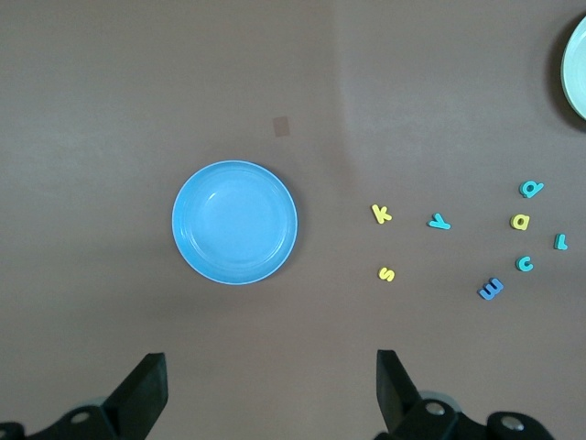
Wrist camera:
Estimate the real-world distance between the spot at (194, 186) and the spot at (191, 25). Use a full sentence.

The distance separating the spot at (194, 186) and the spot at (191, 25) is roughly 25 centimeters.

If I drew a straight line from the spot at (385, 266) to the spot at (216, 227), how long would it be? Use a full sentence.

The straight-line distance between the spot at (385, 266) and the spot at (216, 227) is 28 centimeters.

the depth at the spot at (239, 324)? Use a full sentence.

The camera sees the spot at (239, 324) at a depth of 60 centimeters.

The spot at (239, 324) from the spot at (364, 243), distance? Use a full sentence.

The spot at (239, 324) and the spot at (364, 243) are 25 centimeters apart.

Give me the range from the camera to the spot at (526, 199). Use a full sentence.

The image puts the spot at (526, 199) at a depth of 57 centimeters.

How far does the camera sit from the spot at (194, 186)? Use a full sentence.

Looking through the camera, the spot at (194, 186) is about 56 centimeters away.

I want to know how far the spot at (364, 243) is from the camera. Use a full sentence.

The spot at (364, 243) sits 59 centimeters from the camera.

